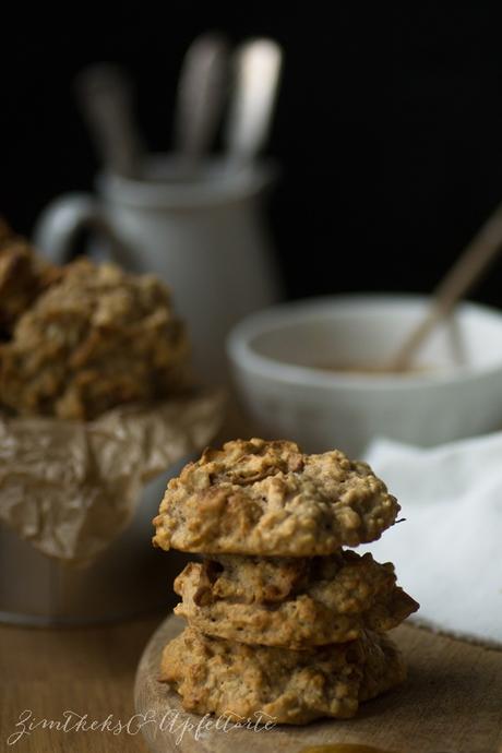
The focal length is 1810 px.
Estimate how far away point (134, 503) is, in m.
0.664
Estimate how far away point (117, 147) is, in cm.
89.8
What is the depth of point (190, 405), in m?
0.710
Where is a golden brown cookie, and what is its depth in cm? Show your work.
Pixel: (272, 502)
Edge pixels: (160, 506), (394, 498)
Apparent size = sqrt((394 - 160)**2 + (506 - 498)**2) = 234 px
Real size ~ 7.2 cm
Depth = focal length * real size / apparent size = 1810 * 7.2 / 234 = 55.7 cm
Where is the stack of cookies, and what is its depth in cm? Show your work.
Pixel: (281, 585)
Edge pixels: (259, 439), (298, 722)
Apparent size = sqrt((298 - 259)**2 + (722 - 439)**2) = 286 px
Real size ~ 8.8 cm
Depth = focal length * real size / apparent size = 1810 * 8.8 / 286 = 55.7 cm
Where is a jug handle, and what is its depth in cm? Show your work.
Pixel: (69, 225)
Edge pixels: (35, 247), (98, 204)
Apparent size = sqrt((98 - 35)**2 + (247 - 204)**2) = 76 px
Real size ~ 3.6 cm
Depth = focal length * real size / apparent size = 1810 * 3.6 / 76 = 85.7 cm
